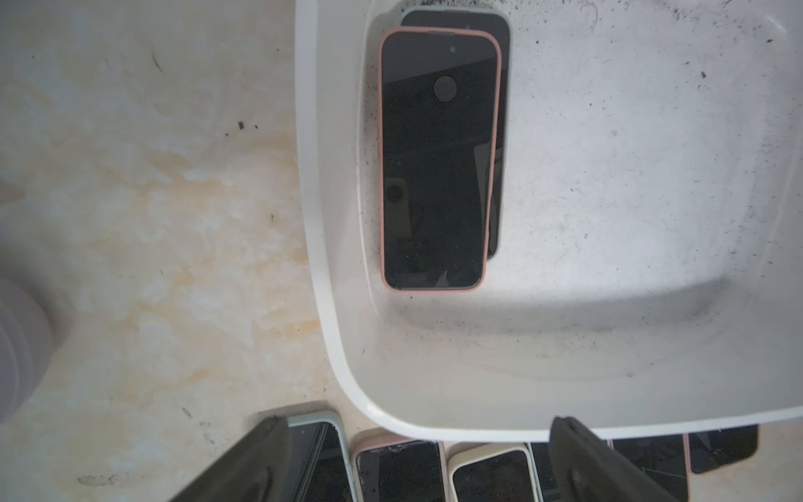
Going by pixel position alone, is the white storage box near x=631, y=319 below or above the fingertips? Above
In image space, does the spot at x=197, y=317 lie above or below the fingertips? Above
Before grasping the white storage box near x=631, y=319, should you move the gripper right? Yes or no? Yes
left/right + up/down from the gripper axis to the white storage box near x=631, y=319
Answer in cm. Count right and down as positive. [18.3, 5.5]
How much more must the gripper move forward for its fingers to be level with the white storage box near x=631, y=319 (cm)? 12.5
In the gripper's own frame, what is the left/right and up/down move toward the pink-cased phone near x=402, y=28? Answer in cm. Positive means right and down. [-0.4, -12.9]
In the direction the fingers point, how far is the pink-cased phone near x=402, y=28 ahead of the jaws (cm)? 14.2
